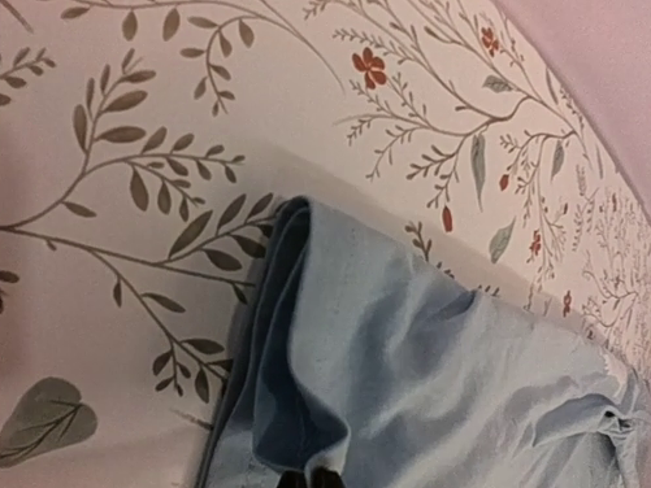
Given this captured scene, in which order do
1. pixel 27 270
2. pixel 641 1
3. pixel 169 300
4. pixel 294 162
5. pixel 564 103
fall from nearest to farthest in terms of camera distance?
pixel 27 270, pixel 169 300, pixel 294 162, pixel 641 1, pixel 564 103

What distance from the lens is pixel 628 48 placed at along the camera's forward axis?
22.9cm

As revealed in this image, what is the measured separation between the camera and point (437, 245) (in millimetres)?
167

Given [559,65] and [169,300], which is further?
[559,65]

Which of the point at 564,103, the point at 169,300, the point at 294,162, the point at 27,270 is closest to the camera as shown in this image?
the point at 27,270

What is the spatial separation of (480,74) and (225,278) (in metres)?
0.151

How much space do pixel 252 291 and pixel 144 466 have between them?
56 mm

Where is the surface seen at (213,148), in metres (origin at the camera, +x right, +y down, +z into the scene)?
(-0.028, -0.025, 0.109)

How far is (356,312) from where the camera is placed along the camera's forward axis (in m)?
0.136

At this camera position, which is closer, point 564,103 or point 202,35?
point 202,35

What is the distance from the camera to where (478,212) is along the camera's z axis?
18.5 cm

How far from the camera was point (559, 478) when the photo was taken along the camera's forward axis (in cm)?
29.6

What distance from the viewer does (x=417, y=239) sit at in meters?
0.159

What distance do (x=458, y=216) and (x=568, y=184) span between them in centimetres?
13.6

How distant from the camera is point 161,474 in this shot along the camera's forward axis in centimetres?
10.0

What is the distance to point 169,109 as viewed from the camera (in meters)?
0.101

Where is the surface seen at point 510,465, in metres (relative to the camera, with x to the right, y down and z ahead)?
(0.111, 0.129, 0.224)

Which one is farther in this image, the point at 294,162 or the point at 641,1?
the point at 641,1

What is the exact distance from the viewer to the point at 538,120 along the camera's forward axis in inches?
8.98

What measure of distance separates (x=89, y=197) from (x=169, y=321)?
3.6cm

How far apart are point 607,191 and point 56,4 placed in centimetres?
38.5

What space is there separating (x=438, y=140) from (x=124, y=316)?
0.129 metres

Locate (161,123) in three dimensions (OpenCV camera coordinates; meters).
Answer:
(-0.039, -0.029, 0.100)
